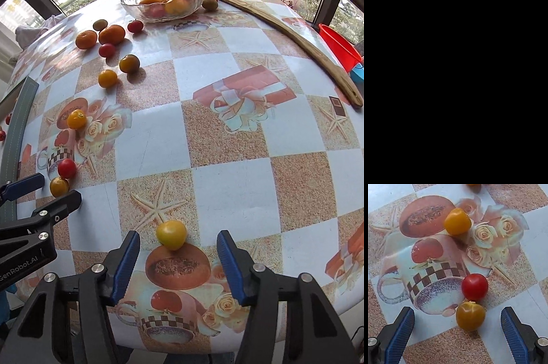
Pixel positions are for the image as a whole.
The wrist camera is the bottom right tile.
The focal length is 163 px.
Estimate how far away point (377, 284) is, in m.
0.125
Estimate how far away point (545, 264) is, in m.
0.134
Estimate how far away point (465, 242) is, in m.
0.135
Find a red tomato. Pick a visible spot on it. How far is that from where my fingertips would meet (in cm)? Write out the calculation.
Where the fingertips would meet: at (457, 309), depth: about 13.1 cm
Red tomato: at (474, 287), depth: about 11.2 cm
Forward = object depth - fingertip depth = 11.2 - 13.1 = -1.9 cm
Right of the fingertips: about 1.2 cm
Down from the fingertips: about -2.1 cm
Distance = sqrt(forward^2 + right^2 + down^2) = sqrt((-1.9)^2 + 1.2^2 + (-2.1)^2) = 3.1 cm
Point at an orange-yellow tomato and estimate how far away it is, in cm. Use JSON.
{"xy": [470, 315], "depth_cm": 10.7}
